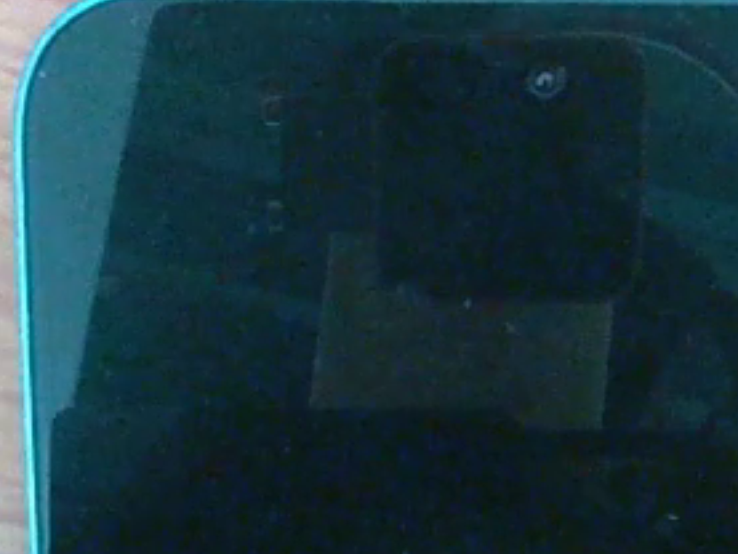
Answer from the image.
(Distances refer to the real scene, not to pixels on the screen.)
The vector from the spot at pixel <536, 113> to the spot at pixel <552, 171> has a length of 0.5cm.
Along the camera's viewing axis, the spot at pixel <534, 507> is 8.6cm out.
Measured point to point, the spot at pixel <488, 363> and the spot at pixel <643, 320> are 1.3cm apart.
From the look of it, the spot at pixel <643, 320> is 8.3cm from the camera.
